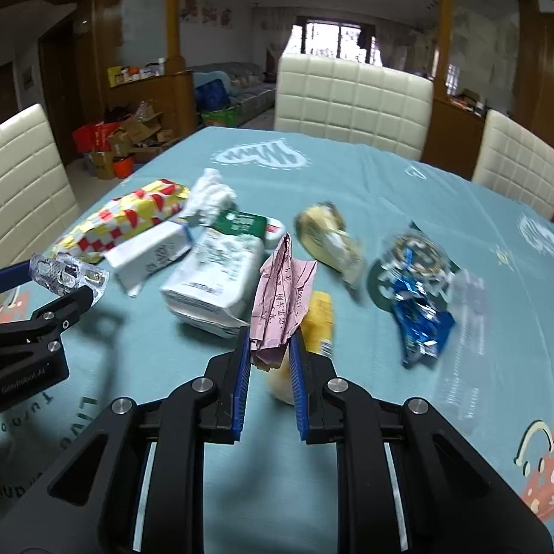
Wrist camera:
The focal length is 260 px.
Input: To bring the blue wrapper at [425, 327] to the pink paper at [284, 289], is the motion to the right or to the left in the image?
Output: left
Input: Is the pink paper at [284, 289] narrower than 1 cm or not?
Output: No.
